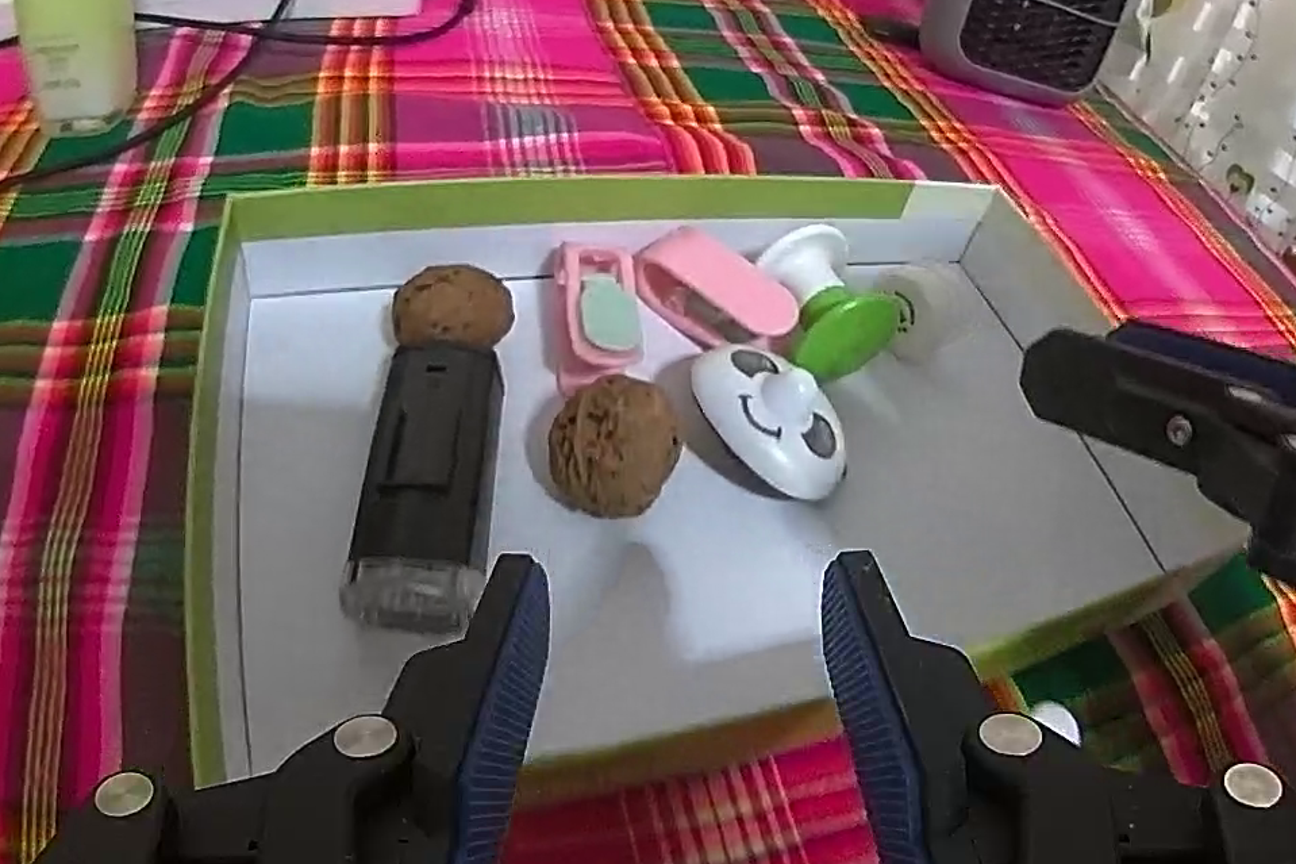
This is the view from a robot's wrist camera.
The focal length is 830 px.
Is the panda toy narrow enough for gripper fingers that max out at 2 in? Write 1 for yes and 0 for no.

1

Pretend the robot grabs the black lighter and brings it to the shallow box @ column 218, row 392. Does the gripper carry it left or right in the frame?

left

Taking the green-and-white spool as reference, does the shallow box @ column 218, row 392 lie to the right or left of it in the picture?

left

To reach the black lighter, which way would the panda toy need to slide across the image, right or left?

left

